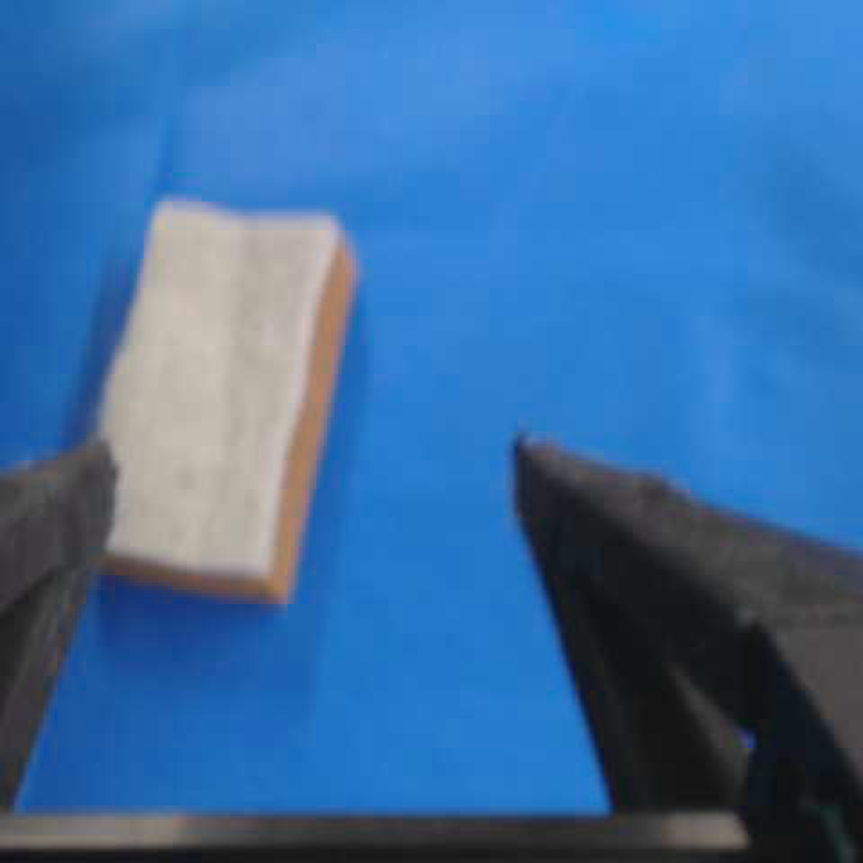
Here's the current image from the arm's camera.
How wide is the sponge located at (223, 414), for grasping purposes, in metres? 0.059 m.
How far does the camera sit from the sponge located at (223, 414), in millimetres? 287 mm.
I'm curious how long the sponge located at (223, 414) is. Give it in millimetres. 103 mm.
